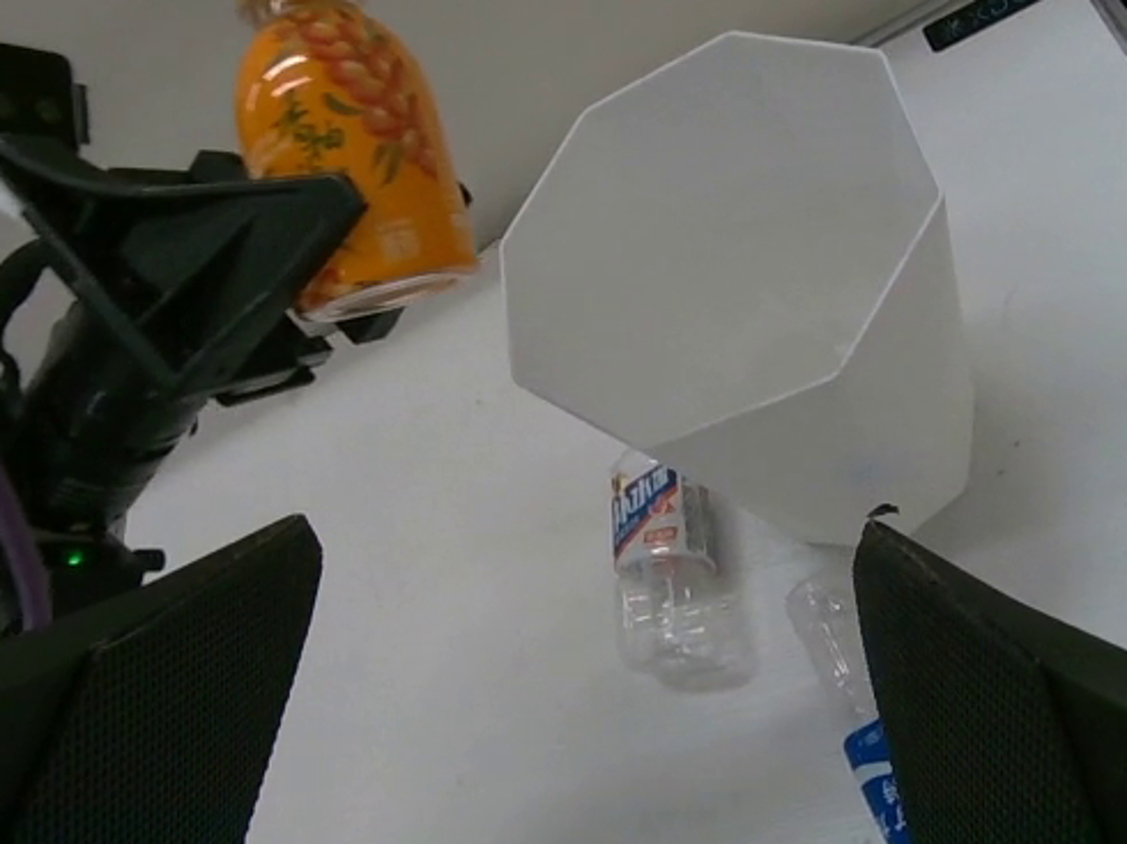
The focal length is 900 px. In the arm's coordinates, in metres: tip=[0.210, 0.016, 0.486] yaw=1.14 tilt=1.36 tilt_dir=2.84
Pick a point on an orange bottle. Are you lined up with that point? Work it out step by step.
Orange bottle: at (332, 90)
Spot straight below the gripper: (1006, 766)
Gap right in the image ≈ -0.104 m
Gap up in the image ≈ 0.164 m
Image right, in the arm's axes = (cos(yaw), sin(yaw)) = (cos(1.14), sin(1.14)) = (0.418, 0.909)
Image up, in the arm's axes = (-sin(yaw), cos(yaw)) = (-0.909, 0.418)
Move = gap right * image right + gap up * image up = -0.104 * (0.418, 0.909) + 0.164 * (-0.909, 0.418) = (-0.193, -0.026) m
Goal = tip + move = (0.210, 0.016) + (-0.193, -0.026) = (0.017, -0.010) m
Length of the move = sqrt((-0.193)^2 + (-0.026)^2) = 0.195 m
Lined up (within 0.02 m)? 0.195 >= 0.02, so no
